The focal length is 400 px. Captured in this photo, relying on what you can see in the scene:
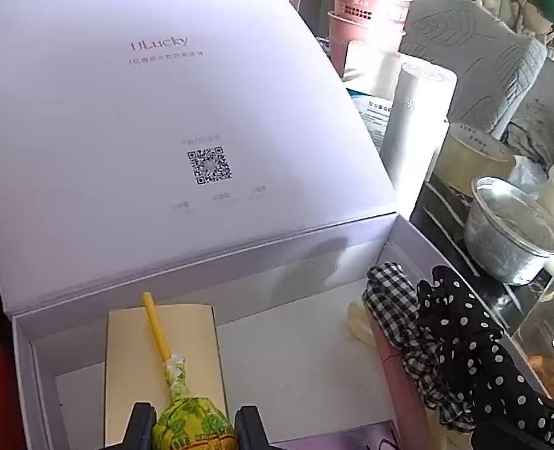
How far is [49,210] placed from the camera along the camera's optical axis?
0.521 feet

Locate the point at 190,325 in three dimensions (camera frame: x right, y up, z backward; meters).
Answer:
(-0.034, -0.039, -0.149)

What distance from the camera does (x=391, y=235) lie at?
24.3cm

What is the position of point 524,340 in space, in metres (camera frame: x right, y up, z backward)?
(0.167, -0.062, -0.217)

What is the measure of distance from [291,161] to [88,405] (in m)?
0.167

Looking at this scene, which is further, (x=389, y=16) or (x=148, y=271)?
(x=389, y=16)

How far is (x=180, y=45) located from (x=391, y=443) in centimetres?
24.4

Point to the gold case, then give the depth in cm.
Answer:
[128,340], 13.8 cm

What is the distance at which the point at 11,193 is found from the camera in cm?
15.4

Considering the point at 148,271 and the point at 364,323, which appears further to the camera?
the point at 364,323

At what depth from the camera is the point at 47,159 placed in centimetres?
16.6

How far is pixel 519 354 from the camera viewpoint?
0.170 metres

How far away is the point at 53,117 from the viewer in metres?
0.175

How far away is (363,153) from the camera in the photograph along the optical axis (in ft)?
0.784

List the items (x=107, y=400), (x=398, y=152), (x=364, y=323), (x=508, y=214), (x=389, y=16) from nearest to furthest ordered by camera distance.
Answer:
1. (x=107, y=400)
2. (x=364, y=323)
3. (x=398, y=152)
4. (x=508, y=214)
5. (x=389, y=16)

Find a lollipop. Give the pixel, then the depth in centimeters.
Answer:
[193,448], 9.0 centimeters

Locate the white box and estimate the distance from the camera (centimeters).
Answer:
(406, 251), 23.5 centimeters

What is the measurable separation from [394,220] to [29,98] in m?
0.219

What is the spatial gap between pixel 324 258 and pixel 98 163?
13.2cm

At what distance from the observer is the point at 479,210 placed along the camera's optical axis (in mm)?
289
